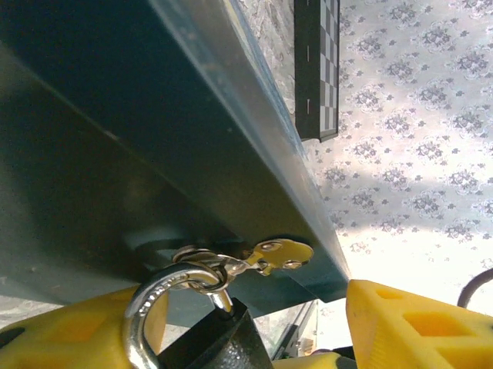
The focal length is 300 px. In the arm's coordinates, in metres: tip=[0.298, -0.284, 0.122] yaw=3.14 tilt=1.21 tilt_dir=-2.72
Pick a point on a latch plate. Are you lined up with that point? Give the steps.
Latch plate: at (281, 252)
Where the gripper would land if it went straight down: (243, 296)
Error right in the picture ≈ -0.009 m, after correcting for the viewing angle (in raw pixels, the point is right of the landing spot)
Error up in the picture ≈ 0.018 m
Picture right, in the arm's axes = (cos(yaw), sin(yaw)) = (cos(3.14), sin(3.14)) = (-1.000, 0.002)
Picture up, in the arm's axes = (-sin(yaw), cos(yaw)) = (-0.002, -1.000)
Move = error right × picture right + error up × picture up = -0.009 × (-1.000, 0.002) + 0.018 × (-0.002, -1.000) = (0.009, -0.018) m
New position = tip + move = (0.298, -0.284) + (0.009, -0.018) = (0.307, -0.302) m
Length of the move = √(0.009² + (-0.018)²) = 0.02012 m
Lined up (within 0.02 m)? 0.02012 ≥ 0.02, so no
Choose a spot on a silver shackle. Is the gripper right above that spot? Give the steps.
Silver shackle: at (146, 307)
Where the gripper would land if it went straight down: (243, 296)
Error right in the picture ≈ -0.029 m
Error up in the picture ≈ 0.006 m, after correcting for the viewing angle (in raw pixels, the point is below the landing spot)
Picture right, in the arm's axes = (cos(yaw), sin(yaw)) = (cos(3.14), sin(3.14)) = (-1.000, 0.002)
Picture up, in the arm's axes = (-sin(yaw), cos(yaw)) = (-0.002, -1.000)
Move = error right × picture right + error up × picture up = -0.029 × (-1.000, 0.002) + 0.006 × (-0.002, -1.000) = (0.029, -0.006) m
New position = tip + move = (0.298, -0.284) + (0.029, -0.006) = (0.327, -0.290) m
Length of the move = √(0.029² + (-0.006)²) = 0.030 m
Lined up (within 0.02 m)? 0.030 ≥ 0.02, so no
